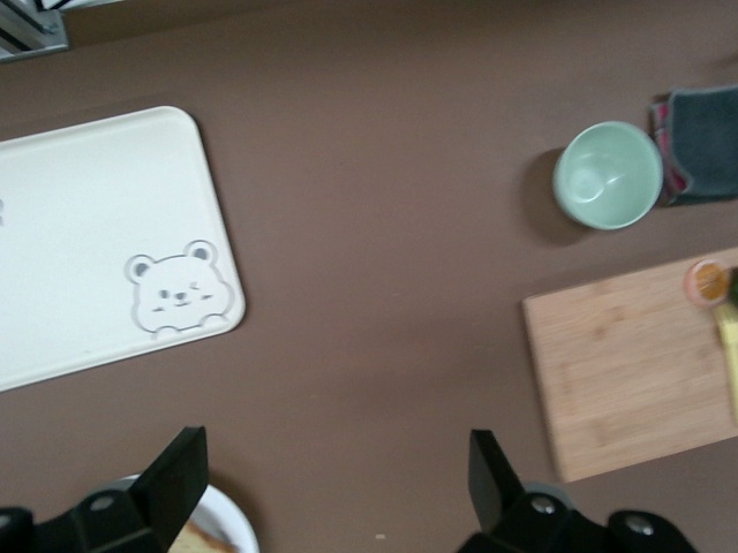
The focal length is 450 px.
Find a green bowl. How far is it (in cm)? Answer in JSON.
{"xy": [608, 173], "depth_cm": 53.7}
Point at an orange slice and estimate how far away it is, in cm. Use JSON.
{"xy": [708, 277], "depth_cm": 55.2}
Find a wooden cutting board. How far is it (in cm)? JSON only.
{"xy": [629, 357], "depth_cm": 55.3}
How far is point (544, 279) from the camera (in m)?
0.555
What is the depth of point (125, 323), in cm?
51.4
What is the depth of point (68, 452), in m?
0.519
